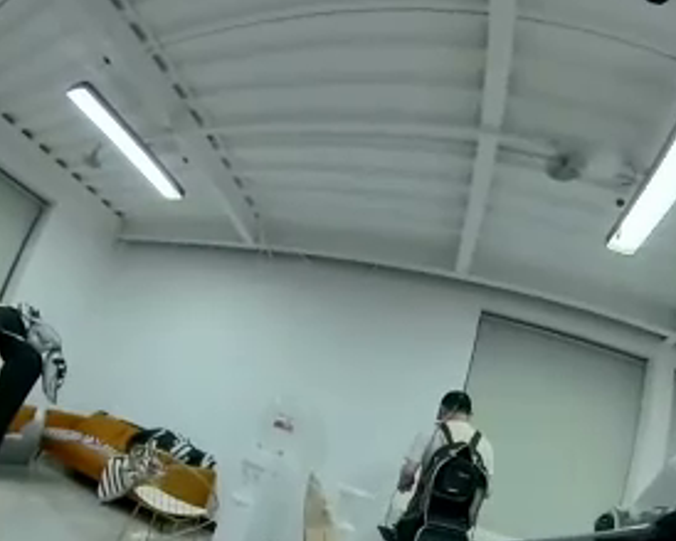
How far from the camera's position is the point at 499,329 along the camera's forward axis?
3.157 meters

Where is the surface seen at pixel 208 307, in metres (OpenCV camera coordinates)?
(-1.249, 0.319, 3.517)

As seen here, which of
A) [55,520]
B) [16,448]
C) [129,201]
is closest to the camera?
[55,520]

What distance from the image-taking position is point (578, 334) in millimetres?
3026

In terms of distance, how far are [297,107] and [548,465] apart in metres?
3.143

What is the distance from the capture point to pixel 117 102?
2.557 m

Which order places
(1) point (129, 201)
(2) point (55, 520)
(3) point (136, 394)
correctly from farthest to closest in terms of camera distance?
(1) point (129, 201) > (3) point (136, 394) > (2) point (55, 520)

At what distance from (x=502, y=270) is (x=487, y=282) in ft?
0.650

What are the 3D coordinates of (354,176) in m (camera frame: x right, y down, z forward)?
(0.123, -0.687, 2.898)

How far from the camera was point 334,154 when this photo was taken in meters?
2.752

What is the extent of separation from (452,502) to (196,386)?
2456 mm

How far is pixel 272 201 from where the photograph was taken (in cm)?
337.7

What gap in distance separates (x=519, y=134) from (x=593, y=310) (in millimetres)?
1672

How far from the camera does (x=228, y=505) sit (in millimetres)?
2326

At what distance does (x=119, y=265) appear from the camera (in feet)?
12.985

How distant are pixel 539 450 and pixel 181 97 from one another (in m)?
3.679

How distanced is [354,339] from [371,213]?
3.430ft

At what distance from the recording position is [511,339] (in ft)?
10.190

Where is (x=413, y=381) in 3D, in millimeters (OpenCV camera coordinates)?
(634, 869, 2981)

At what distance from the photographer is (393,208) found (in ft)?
10.154

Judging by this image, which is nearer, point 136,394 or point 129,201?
point 136,394

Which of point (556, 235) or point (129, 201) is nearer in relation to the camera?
point (556, 235)

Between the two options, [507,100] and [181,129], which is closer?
[507,100]
